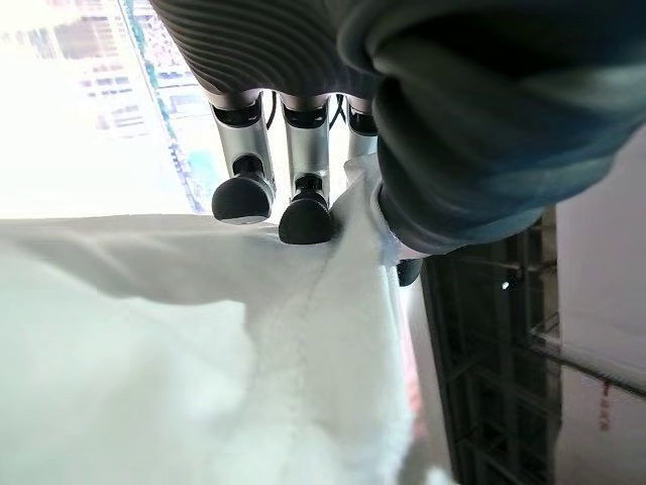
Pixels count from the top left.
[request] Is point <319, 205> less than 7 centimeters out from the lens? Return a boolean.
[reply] false
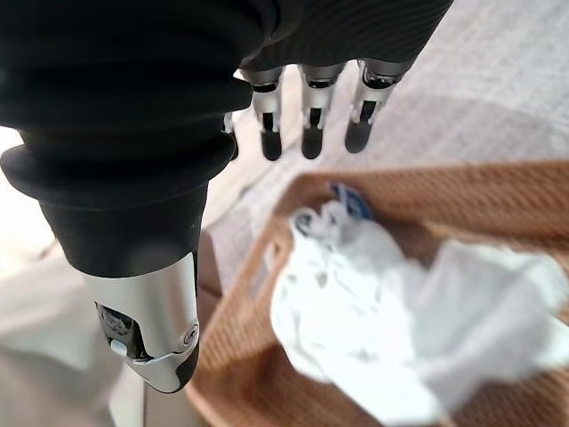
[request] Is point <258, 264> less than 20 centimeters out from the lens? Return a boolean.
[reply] false
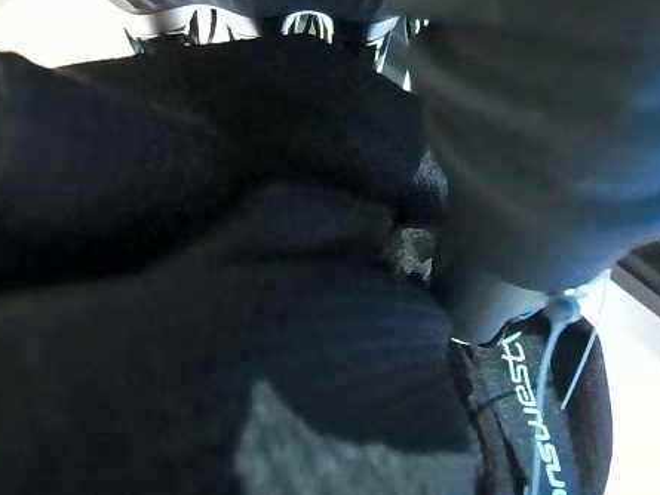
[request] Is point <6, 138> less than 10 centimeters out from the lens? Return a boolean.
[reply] true
